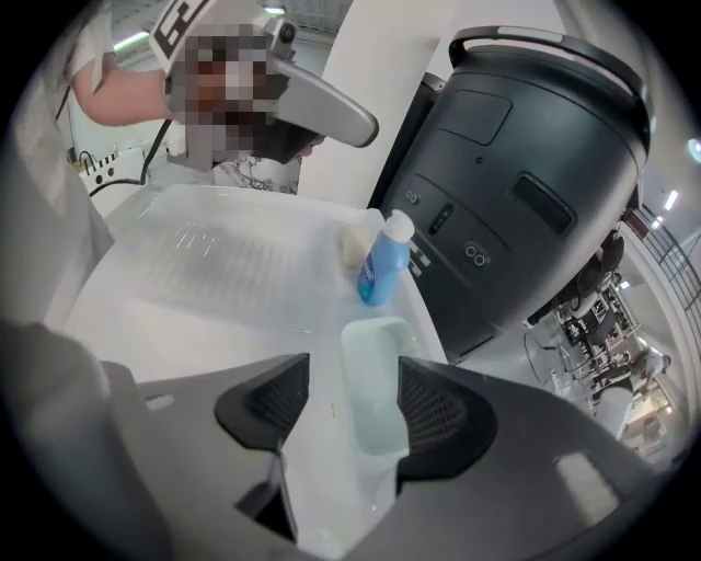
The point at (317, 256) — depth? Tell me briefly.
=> 27.0 cm.
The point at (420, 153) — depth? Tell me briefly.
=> 37.2 cm.
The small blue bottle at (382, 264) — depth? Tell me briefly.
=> 17.1 cm.
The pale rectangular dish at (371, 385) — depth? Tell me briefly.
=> 16.1 cm.
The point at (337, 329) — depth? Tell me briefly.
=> 19.4 cm.
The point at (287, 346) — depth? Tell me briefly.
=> 18.4 cm.
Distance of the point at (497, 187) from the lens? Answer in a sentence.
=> The depth is 23.0 cm.
